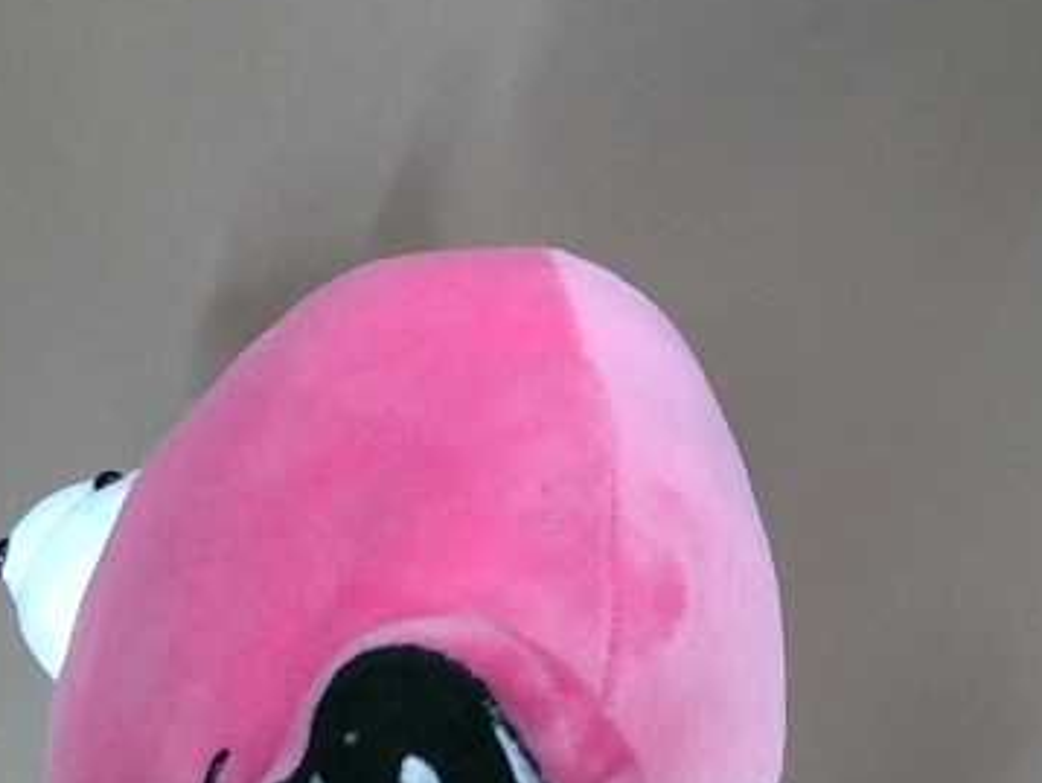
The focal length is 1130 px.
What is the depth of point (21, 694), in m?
0.546
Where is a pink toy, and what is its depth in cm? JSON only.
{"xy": [432, 598], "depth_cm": 14.3}
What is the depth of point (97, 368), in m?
0.505
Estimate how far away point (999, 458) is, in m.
0.556
